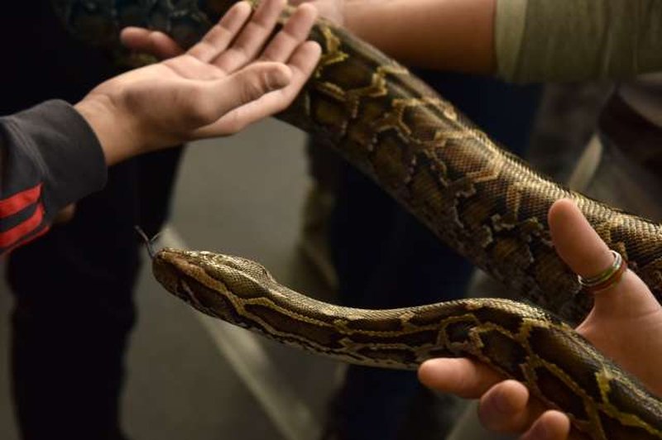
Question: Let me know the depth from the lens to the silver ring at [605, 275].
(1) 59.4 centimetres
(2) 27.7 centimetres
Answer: (1)

